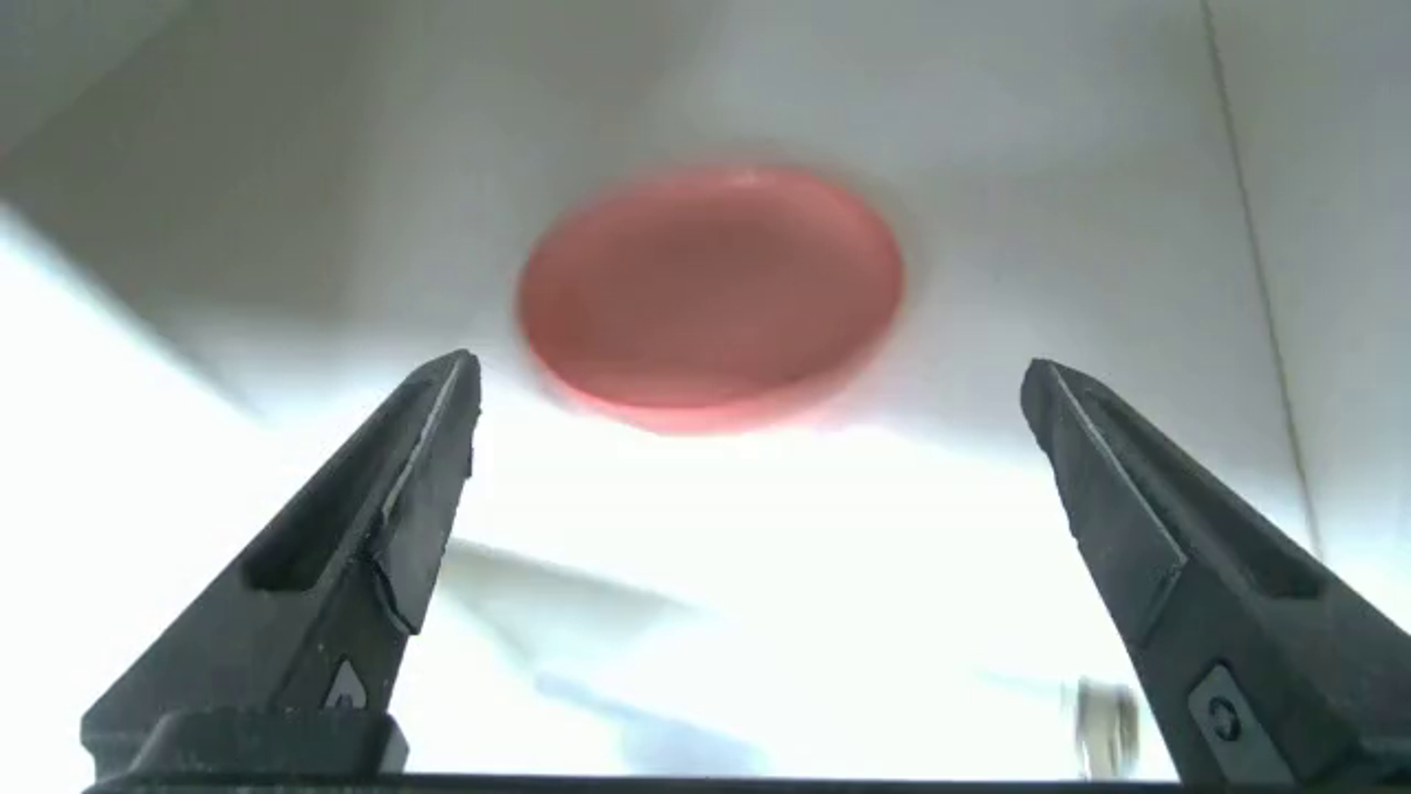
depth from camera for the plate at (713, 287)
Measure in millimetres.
Somewhere near 372 mm.
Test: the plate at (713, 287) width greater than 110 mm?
Yes.
